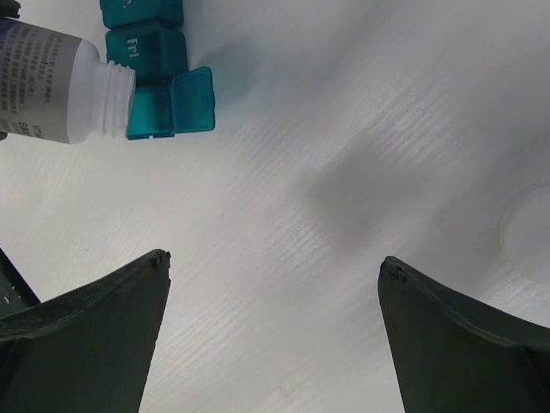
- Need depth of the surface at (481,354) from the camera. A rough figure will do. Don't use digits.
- Seven centimetres.
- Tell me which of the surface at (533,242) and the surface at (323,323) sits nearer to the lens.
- The surface at (533,242).
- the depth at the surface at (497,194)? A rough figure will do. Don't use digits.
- Seventeen centimetres.
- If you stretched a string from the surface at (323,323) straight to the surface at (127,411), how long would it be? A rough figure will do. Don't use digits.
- Thirteen centimetres.
